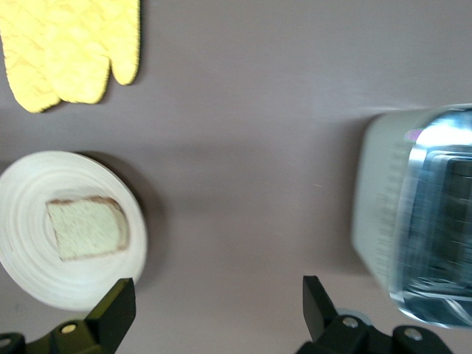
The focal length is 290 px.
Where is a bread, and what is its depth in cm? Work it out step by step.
Pixel: (87, 229)
Opposite edges: (85, 197), (93, 257)
Size in the image = sqrt((93 - 85)^2 + (257 - 197)^2) = 61 px
Physical size ≈ 11.6 cm
Depth = focal length * physical size / size in the image = 290 * 11.6 / 61 = 55.1 cm
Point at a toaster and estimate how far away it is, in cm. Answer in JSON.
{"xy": [420, 221], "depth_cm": 30.2}
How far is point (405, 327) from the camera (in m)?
0.098
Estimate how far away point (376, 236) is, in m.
0.373
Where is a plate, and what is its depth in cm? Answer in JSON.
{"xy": [30, 281], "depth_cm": 54.5}
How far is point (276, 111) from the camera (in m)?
0.470
